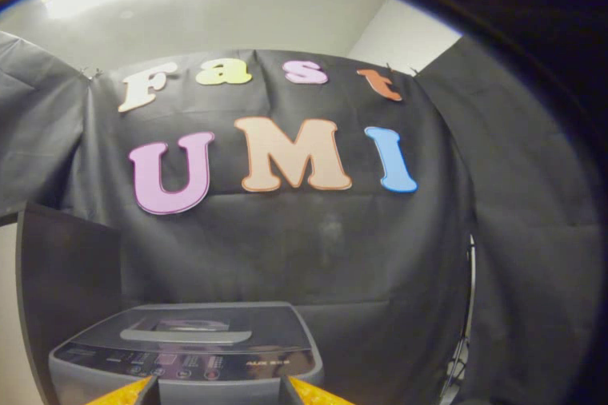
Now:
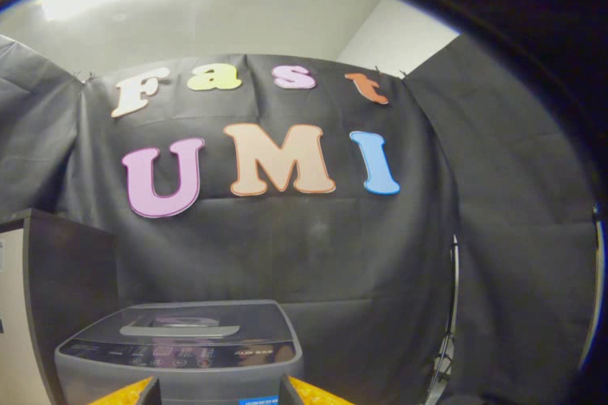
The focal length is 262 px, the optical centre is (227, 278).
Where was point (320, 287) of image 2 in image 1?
[335, 289]
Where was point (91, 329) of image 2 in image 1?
[90, 331]
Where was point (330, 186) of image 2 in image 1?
[345, 182]
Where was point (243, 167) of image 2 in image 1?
[255, 162]
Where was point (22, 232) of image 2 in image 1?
[16, 227]
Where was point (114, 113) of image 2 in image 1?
[120, 107]
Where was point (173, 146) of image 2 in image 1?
[181, 140]
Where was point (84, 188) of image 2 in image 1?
[90, 184]
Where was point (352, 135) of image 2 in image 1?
[367, 131]
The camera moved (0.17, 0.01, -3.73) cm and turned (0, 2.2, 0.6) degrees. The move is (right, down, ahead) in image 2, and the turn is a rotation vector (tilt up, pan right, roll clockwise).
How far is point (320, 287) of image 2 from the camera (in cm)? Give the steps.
Match in image 1: (335, 289)
Lens distortion: too large to triangulate
Depth ≈ 75.3 cm
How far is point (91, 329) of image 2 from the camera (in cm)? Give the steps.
Match in image 1: (90, 331)
Lens distortion: too large to triangulate
Depth ≈ 42.6 cm
